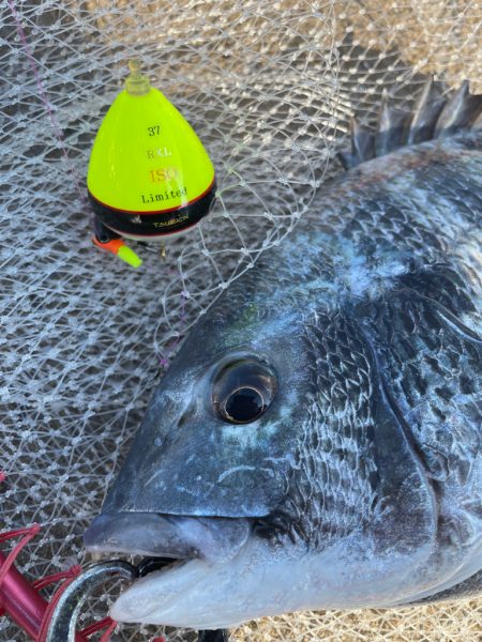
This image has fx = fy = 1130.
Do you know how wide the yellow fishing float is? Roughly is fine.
3 cm
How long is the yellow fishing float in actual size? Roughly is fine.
6 cm
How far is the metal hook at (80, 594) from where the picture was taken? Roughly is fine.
27 cm
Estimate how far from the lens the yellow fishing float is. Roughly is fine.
30 cm
